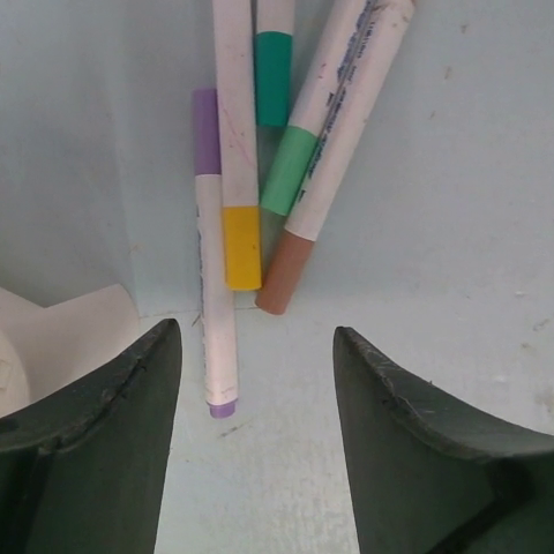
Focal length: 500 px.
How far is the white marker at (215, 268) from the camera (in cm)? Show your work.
Actual size ≈ 12.2 cm
Edges: (206, 89), (224, 417)
Size in pixels = √((224 - 206)² + (417 - 89)²) = 328 px
Depth = focal length · actual size / size in pixels = 500 · 12.2 / 328 = 18.6 cm
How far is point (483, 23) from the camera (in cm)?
16.8
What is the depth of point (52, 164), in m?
0.196
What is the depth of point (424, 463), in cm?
6.7
